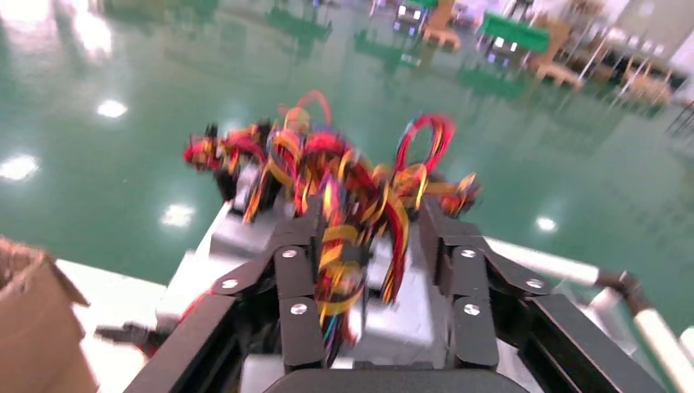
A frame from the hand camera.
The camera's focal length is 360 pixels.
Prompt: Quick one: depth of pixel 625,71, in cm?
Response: about 522.2cm

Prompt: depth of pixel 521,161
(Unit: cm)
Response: about 286.8cm

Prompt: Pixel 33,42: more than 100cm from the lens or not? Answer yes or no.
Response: yes

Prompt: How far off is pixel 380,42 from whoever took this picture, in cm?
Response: about 433.9cm

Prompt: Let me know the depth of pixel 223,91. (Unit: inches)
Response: about 105.2in

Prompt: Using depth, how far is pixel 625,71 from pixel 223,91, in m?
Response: about 5.736m

